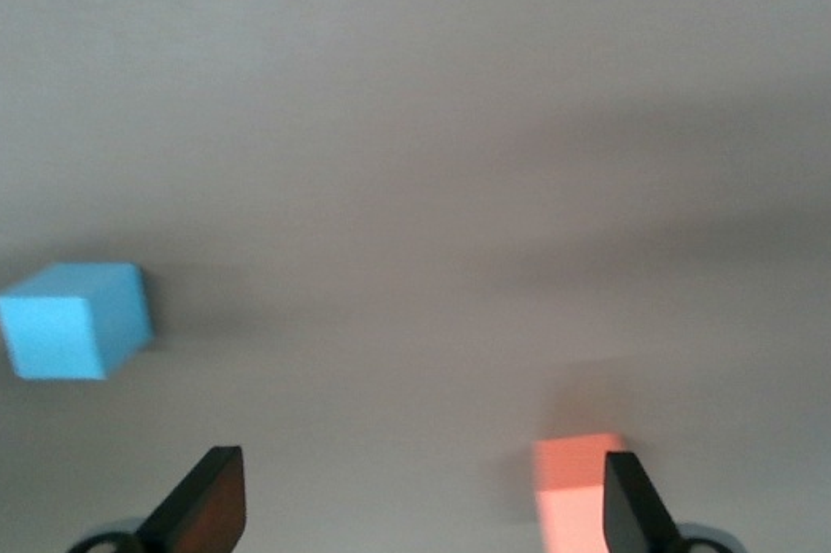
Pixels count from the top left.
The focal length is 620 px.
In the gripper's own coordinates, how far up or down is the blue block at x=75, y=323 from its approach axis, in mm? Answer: down 22 mm
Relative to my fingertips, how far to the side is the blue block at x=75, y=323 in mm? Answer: left 244 mm
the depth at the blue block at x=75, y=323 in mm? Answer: ~398 mm
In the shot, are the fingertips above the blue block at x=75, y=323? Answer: no
